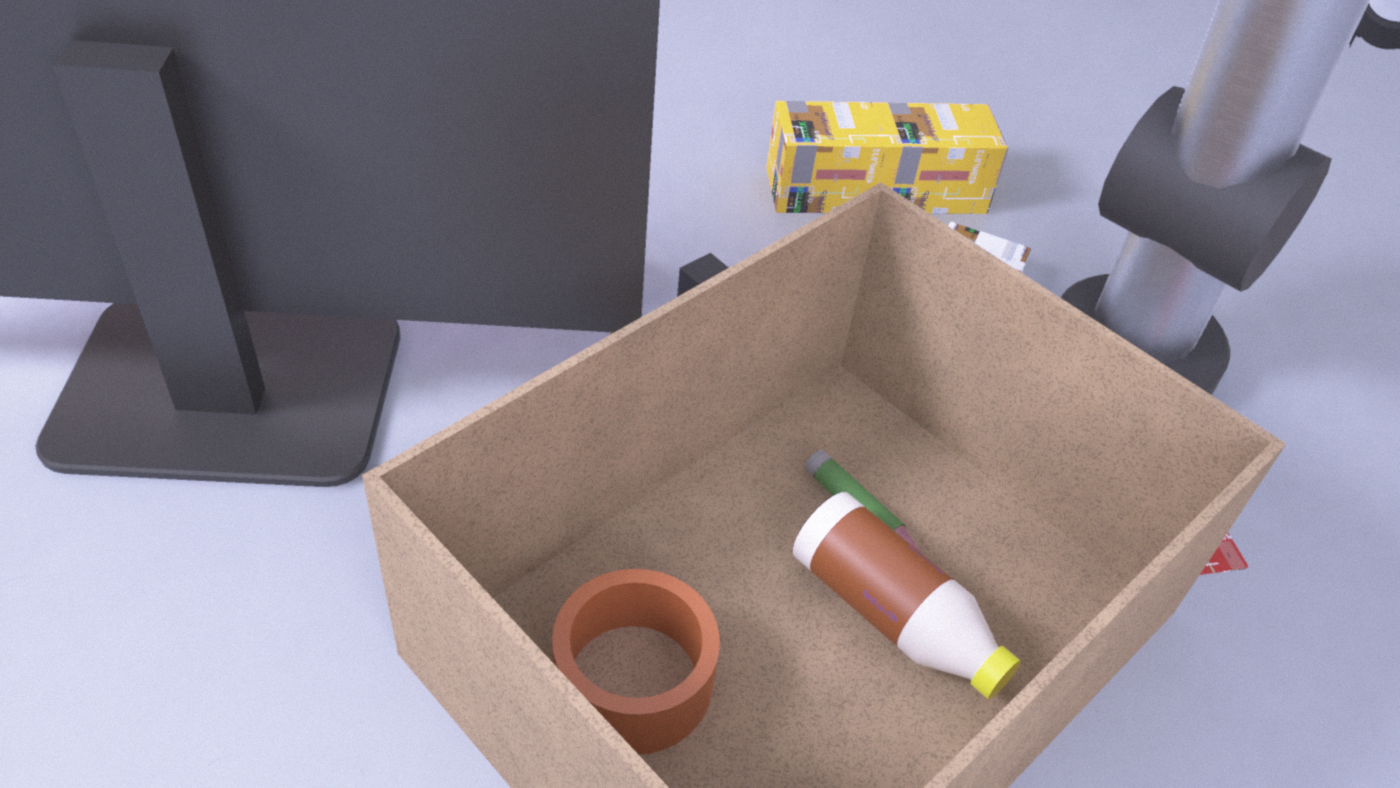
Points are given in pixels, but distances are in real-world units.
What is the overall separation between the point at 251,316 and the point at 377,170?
24.5cm

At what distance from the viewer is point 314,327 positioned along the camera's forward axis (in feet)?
2.92

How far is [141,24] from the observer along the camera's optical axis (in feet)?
2.10

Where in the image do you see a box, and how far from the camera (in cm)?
[886, 150], 100.6 cm

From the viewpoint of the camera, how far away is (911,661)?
0.74 metres

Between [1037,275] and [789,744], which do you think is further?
[1037,275]

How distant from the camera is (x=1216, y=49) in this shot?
72.7cm

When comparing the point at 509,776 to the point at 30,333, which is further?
the point at 30,333

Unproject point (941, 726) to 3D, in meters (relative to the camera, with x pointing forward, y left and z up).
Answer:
(0.711, -0.144, -0.199)

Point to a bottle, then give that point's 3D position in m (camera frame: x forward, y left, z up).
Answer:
(902,593), at (0.715, -0.122, -0.120)

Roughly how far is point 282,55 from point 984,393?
19.25 inches

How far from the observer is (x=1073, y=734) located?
2.356ft

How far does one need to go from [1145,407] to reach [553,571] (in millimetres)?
380

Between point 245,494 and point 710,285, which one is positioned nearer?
point 710,285

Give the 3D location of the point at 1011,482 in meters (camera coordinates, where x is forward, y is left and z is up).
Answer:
(0.835, -0.218, -0.062)

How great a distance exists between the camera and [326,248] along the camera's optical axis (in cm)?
75.3

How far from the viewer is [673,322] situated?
2.322ft

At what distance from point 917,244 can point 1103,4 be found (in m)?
0.73

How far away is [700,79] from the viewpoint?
118.4cm
